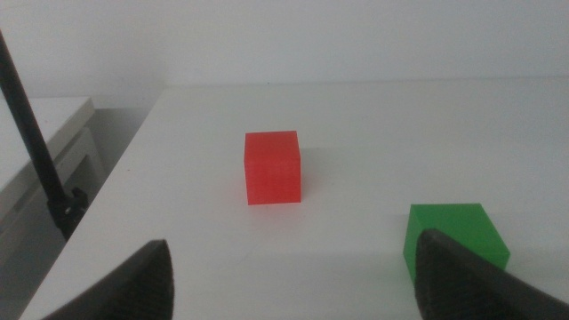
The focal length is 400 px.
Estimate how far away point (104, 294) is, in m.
0.086
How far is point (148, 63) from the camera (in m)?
0.631
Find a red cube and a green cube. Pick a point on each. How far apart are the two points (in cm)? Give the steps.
Red cube: pixel (272, 167), depth ≈ 35.7 cm
Green cube: pixel (460, 220), depth ≈ 29.0 cm
Offset across the image ≈ 14.2 cm
Depth offset = 35.7 − 29.0 = 6.7 cm
Distance = √(offset across the image² + depth offset²) = √(14.2² + 6.7²) = 15.7 cm
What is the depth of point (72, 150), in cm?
56.2
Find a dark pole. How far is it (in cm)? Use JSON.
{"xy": [36, 141], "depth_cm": 43.3}
